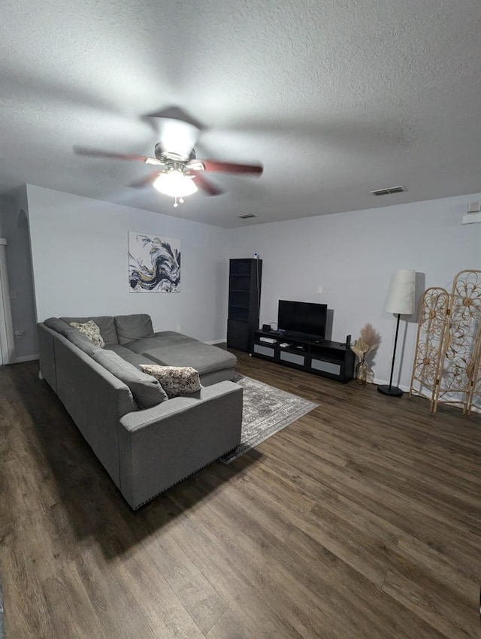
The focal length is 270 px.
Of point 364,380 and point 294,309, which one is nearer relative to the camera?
point 364,380

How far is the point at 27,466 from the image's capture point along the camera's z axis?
2.09 meters

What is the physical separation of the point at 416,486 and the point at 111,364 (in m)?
2.48

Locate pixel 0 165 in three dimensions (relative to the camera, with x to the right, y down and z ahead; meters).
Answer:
(-2.41, -1.54, 2.72)

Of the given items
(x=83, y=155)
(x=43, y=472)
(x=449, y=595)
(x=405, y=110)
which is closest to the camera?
(x=449, y=595)

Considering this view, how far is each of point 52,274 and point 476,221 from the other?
5349mm

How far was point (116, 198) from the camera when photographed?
3.85m

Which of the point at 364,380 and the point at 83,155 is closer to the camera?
the point at 83,155

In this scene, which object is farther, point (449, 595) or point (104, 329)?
point (104, 329)

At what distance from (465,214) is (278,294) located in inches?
113

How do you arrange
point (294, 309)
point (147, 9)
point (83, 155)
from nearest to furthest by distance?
point (147, 9) → point (83, 155) → point (294, 309)

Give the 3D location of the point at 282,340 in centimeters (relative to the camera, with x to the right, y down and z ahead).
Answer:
(73, 36, 471)

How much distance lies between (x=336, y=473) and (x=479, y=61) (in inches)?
103

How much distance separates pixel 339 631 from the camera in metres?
1.18

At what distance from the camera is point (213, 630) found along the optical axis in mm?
1165

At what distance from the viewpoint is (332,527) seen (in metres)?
1.68

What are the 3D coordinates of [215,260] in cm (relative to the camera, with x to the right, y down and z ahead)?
(-54, -126, 578)

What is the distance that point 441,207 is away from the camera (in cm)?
336

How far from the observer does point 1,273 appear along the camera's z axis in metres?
3.95

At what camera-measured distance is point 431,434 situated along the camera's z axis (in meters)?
2.75

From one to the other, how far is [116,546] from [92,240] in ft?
12.5

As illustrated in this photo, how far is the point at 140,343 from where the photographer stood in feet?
12.8

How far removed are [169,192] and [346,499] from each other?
8.79 feet
